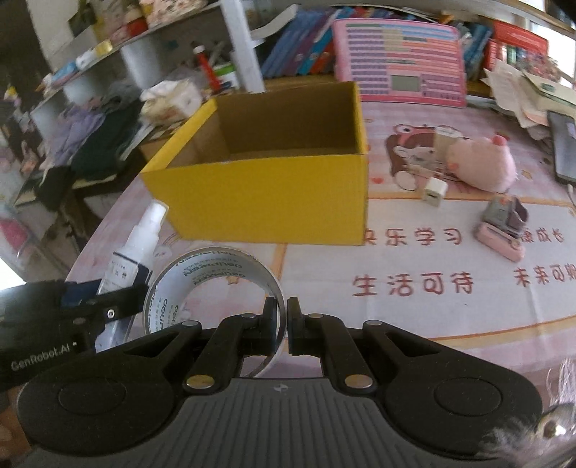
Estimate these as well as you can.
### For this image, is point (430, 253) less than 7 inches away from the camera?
No.

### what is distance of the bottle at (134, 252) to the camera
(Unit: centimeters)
The camera is 17 centimeters from the bottle at (134, 252).

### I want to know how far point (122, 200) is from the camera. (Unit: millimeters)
Roughly 474 millimeters.

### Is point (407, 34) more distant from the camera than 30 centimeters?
Yes.

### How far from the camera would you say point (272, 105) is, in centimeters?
Somewhere near 39 centimeters.

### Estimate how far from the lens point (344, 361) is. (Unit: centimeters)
6 centimeters or so.

